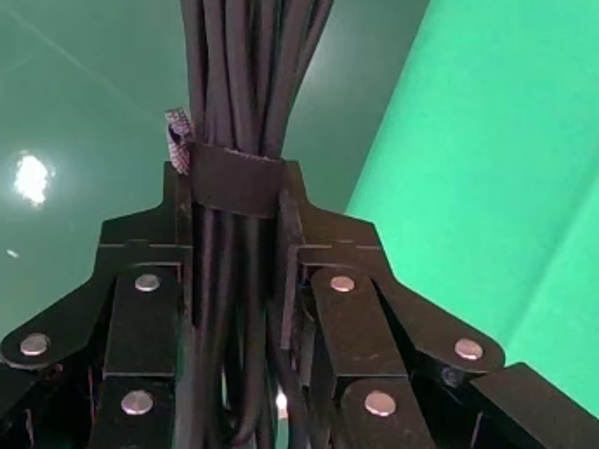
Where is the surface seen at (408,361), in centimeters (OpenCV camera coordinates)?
(1.6, 2.0, 11.6)

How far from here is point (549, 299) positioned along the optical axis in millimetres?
409

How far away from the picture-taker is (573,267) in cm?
39.9

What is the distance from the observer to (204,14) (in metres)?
0.143

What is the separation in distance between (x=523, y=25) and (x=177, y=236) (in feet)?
0.982

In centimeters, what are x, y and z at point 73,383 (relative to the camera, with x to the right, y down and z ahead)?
(-3.3, 2.3, 10.8)

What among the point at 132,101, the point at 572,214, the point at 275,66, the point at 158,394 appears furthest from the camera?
the point at 132,101

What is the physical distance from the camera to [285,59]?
0.144 metres

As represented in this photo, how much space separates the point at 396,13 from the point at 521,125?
0.304 feet

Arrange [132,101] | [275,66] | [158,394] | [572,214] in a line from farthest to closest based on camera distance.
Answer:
[132,101] → [572,214] → [275,66] → [158,394]

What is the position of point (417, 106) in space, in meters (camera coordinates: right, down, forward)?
(0.064, -0.066, 0.430)

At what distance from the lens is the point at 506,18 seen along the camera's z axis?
39.1 cm

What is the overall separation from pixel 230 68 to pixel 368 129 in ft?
1.041

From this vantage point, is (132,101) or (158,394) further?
(132,101)

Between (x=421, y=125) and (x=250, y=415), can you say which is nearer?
(x=250, y=415)

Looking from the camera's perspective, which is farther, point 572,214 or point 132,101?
point 132,101

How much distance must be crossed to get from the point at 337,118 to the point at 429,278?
10.8 centimetres

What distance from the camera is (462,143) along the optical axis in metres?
0.419

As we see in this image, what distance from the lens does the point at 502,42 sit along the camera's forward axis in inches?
15.57

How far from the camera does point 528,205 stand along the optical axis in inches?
15.96

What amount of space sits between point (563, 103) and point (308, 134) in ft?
0.504

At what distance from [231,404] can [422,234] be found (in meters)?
0.297

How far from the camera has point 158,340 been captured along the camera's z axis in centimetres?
10.7
